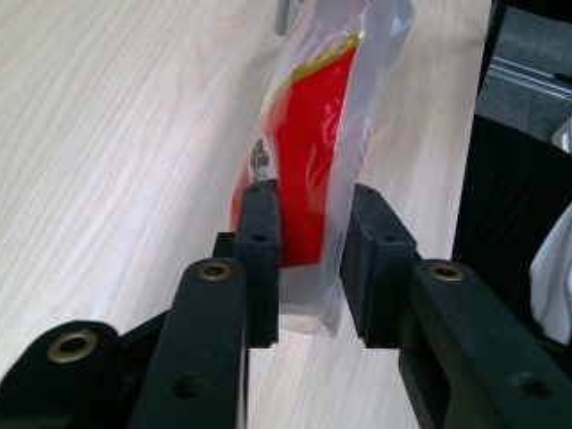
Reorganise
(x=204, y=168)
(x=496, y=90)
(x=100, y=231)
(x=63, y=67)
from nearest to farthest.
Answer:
(x=100, y=231)
(x=204, y=168)
(x=63, y=67)
(x=496, y=90)

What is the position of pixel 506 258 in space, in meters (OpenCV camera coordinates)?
(0.217, 0.043, 0.382)

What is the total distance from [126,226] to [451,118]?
0.29 m

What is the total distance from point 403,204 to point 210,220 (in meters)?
0.15

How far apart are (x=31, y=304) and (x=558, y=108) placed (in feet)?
4.62

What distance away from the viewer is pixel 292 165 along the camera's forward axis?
10.2 centimetres

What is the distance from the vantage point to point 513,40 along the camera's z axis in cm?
127.0

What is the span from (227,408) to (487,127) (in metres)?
0.49

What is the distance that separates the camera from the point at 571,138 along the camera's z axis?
3.398 feet

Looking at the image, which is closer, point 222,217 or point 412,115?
point 222,217

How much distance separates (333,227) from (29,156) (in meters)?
0.30

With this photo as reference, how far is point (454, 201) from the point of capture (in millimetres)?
320

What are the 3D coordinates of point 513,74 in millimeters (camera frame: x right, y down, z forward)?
(709, -437, 1205)

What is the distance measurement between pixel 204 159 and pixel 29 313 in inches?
6.48

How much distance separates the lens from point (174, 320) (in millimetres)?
62

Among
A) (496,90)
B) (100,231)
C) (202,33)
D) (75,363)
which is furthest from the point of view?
(496,90)

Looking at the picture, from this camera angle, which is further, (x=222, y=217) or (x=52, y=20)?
(x=52, y=20)

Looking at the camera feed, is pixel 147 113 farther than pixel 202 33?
No

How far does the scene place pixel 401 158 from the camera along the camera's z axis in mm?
332

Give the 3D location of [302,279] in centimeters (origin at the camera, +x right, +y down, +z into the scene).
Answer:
(0.4, 1.7, 10.2)

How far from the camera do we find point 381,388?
25.8 cm

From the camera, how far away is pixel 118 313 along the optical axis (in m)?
0.26

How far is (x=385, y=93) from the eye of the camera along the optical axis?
0.36m
